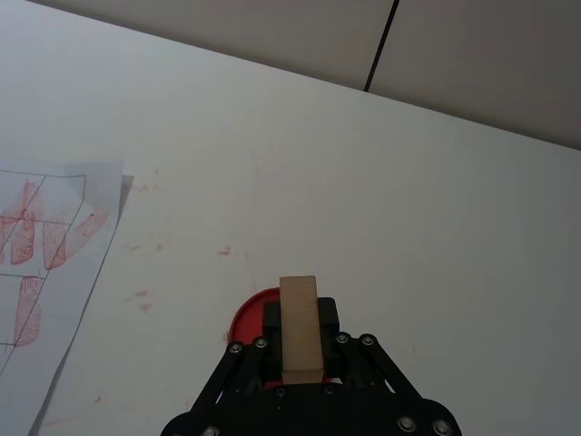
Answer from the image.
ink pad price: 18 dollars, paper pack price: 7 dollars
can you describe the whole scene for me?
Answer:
a black gripper is holding a wooden block over a white table, with something round and red just beneath it. on the left there's a sheet of paper with dark lines and red marks on it, and a few red smudges are on the table too. a pale wall or panel with a dark vertical line runs along the back.
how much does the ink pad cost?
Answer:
the ink pad costs 18 dollars.
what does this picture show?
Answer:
it shows a robot gripper holding a wooden block above a white table, next to a sheet of paper with red marks on it.
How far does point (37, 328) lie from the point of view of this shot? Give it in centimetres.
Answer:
20.6
